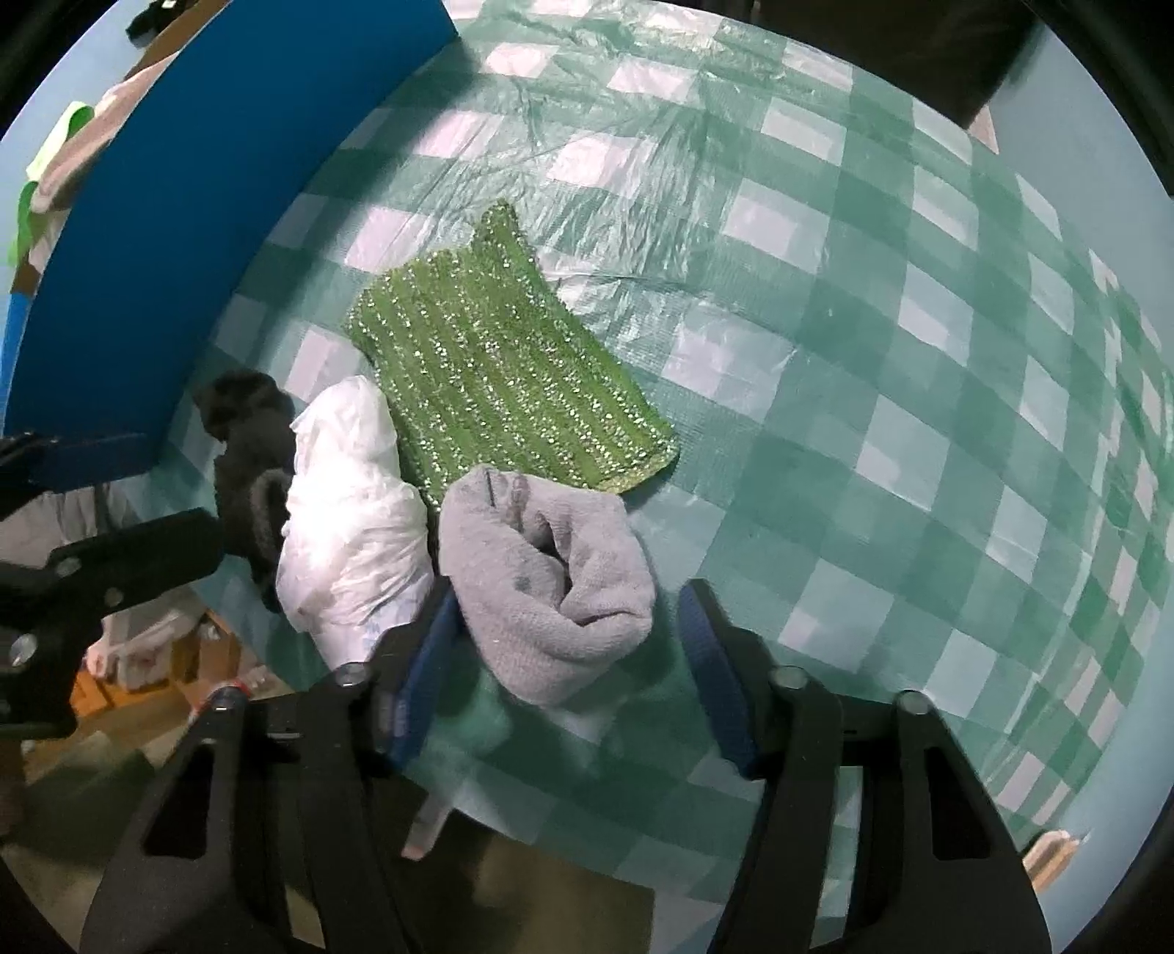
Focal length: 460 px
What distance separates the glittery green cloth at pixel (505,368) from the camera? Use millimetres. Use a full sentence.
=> The glittery green cloth at pixel (505,368) appears at a camera distance of 129 mm.
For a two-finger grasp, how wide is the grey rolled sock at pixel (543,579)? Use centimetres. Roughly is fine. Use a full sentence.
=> The width of the grey rolled sock at pixel (543,579) is 5 cm.
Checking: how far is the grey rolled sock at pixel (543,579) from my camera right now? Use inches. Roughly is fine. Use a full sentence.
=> The grey rolled sock at pixel (543,579) lies at roughly 4 in from the camera.
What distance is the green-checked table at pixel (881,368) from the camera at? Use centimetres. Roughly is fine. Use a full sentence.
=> The green-checked table at pixel (881,368) sits 12 cm from the camera.
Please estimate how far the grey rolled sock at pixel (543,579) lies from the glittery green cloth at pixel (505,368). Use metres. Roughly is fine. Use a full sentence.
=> In the real scene, the grey rolled sock at pixel (543,579) and the glittery green cloth at pixel (505,368) are separated by 0.06 m, point to point.
